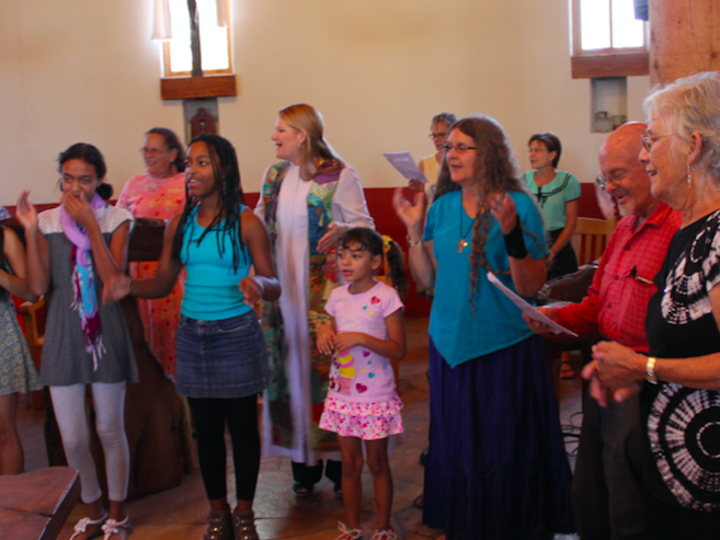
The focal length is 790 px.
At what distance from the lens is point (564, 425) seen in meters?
4.45

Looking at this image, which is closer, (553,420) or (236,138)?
(553,420)

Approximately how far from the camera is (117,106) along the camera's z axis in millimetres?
7573

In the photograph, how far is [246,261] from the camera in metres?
3.17

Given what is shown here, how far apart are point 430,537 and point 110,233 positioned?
184cm

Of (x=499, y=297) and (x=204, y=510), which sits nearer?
(x=499, y=297)

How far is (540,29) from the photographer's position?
7037mm

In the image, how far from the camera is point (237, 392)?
309cm

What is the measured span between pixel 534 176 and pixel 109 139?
4.18 metres

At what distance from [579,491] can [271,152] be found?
5560mm

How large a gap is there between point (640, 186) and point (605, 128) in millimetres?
5150

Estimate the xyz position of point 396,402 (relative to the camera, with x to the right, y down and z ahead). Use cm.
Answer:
(14, 52, 312)

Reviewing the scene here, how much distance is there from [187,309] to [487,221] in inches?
48.5

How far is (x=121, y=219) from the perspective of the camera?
3434mm

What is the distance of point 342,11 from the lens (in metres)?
7.30

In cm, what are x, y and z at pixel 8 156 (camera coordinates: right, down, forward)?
(-332, -108, 770)

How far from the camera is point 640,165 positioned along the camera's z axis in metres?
2.21

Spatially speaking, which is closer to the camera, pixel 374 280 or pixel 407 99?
pixel 374 280

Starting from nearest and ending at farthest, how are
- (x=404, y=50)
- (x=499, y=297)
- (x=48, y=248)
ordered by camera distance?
(x=499, y=297) → (x=48, y=248) → (x=404, y=50)

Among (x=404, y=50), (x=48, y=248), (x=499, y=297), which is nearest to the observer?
(x=499, y=297)

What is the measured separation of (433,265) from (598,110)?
181 inches

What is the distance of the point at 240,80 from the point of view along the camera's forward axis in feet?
24.6

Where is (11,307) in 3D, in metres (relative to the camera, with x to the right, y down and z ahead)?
(-1.51, 0.16, 3.55)
